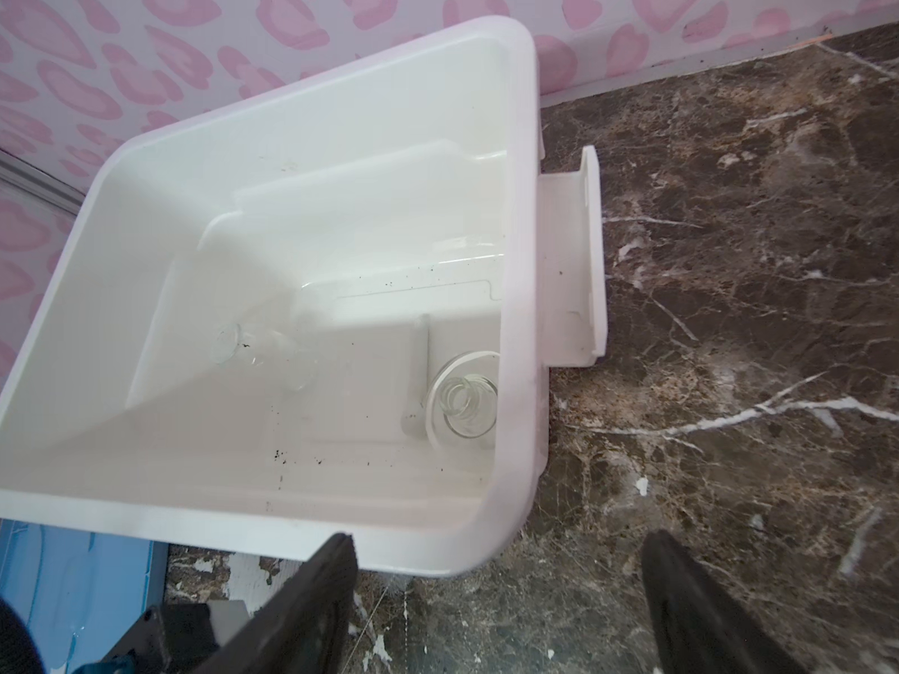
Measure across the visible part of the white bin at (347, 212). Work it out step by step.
Physical size ≈ 22.9 cm
Edge pixels: (267, 554), (335, 70)
Size in the image = √((335 − 267)² + (554 − 70)²) = 489 px
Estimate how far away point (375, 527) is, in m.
0.13
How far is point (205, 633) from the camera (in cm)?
17.1
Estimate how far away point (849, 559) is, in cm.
21.7
